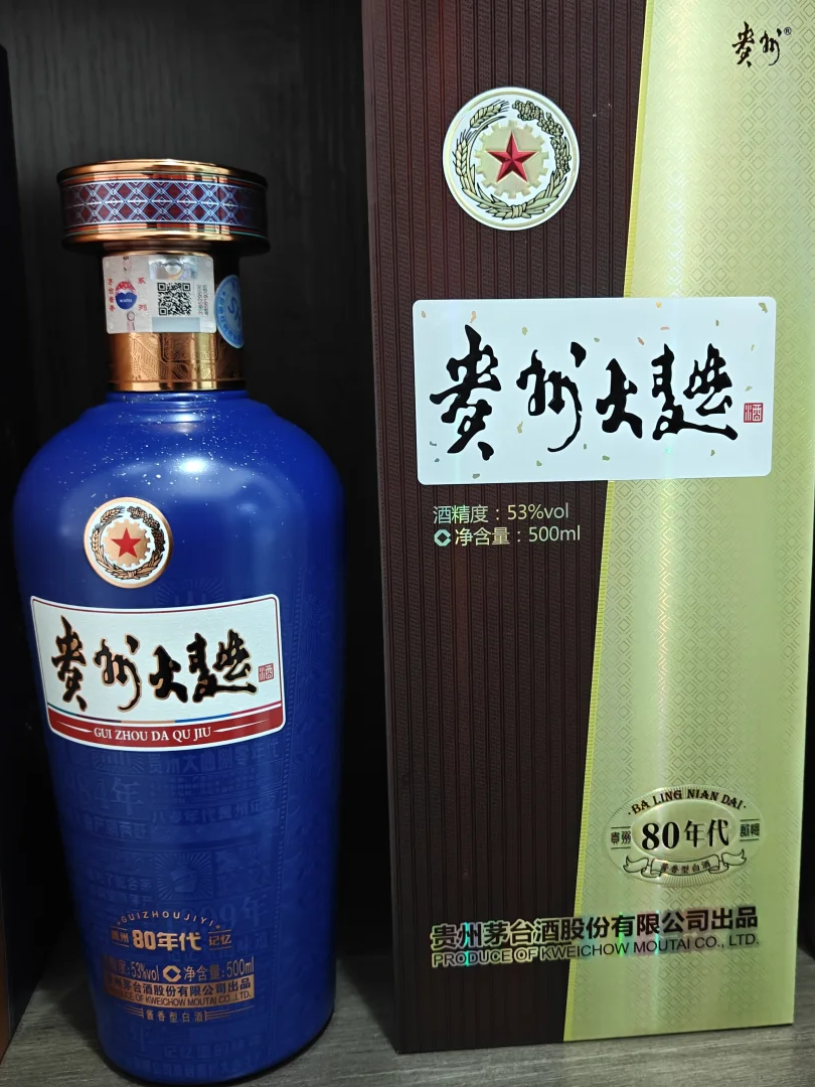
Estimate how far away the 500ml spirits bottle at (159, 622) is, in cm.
27.9
